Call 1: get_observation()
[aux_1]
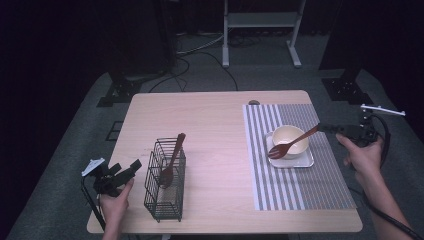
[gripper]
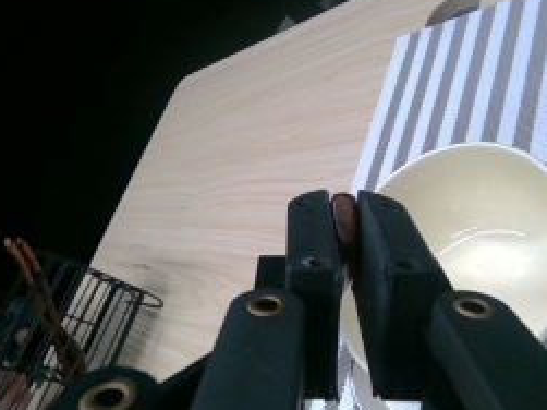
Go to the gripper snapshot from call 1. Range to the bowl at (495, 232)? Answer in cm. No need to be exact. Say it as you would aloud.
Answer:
twenty-five centimetres
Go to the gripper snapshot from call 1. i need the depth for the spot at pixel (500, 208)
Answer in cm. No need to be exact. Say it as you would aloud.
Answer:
twenty-four centimetres
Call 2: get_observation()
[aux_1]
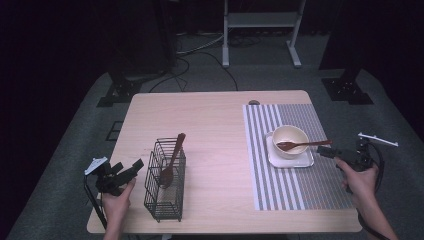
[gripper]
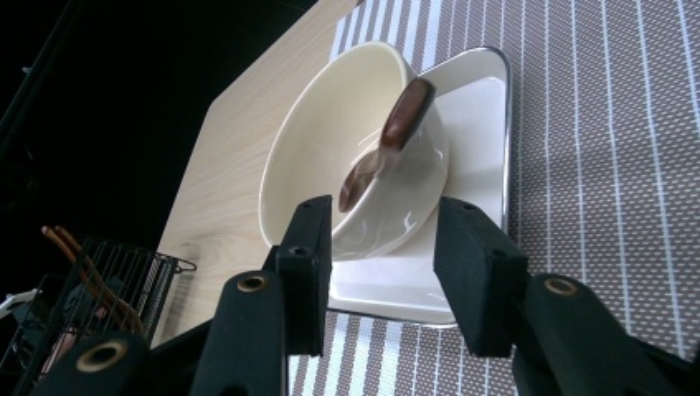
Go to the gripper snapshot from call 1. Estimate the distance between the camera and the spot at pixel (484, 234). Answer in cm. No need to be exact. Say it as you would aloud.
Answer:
twenty-five centimetres
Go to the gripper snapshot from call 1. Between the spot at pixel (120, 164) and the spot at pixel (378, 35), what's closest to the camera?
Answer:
the spot at pixel (378, 35)
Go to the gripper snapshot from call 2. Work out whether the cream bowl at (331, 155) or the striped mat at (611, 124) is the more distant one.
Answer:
the cream bowl
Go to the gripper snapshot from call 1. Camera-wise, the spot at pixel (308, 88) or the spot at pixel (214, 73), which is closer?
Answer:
the spot at pixel (308, 88)
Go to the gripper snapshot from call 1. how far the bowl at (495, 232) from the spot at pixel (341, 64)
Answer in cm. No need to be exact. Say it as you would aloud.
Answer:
twenty-eight centimetres
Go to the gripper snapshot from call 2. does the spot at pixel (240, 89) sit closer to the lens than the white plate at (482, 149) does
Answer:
no
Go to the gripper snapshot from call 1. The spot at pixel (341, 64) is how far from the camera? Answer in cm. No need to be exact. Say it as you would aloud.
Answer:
forty-eight centimetres
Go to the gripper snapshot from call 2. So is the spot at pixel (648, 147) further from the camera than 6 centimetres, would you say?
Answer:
yes
